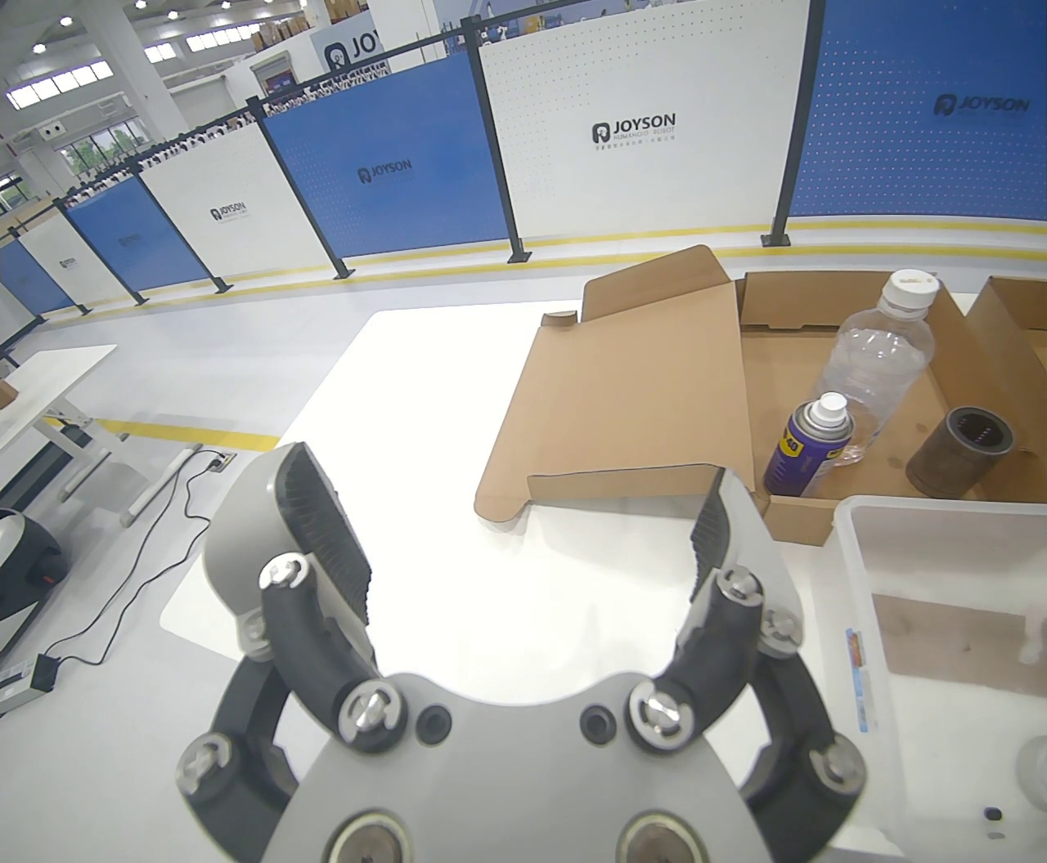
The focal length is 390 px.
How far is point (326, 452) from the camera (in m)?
0.538
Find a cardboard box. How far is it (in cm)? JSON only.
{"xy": [681, 369], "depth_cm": 41.8}
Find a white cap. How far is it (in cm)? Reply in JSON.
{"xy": [910, 288], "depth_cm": 23.8}
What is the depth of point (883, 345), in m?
0.266
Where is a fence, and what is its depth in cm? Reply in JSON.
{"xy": [710, 112], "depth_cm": 173.1}
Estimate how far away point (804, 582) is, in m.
0.313
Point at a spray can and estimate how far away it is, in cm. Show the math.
Location: (820, 427)
Endpoints: (784, 430), (833, 461)
Apparent size = sqrt((833 - 784)^2 + (461 - 430)^2) = 58 px
True size: about 4.3 cm
Depth = focal length * true size / apparent size = 390 * 4.3 / 58 = 28.9 cm
